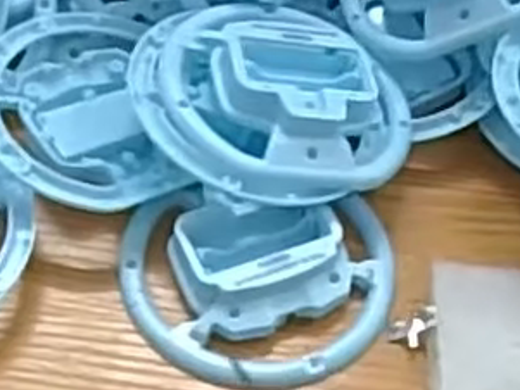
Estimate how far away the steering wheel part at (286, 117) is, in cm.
45.1
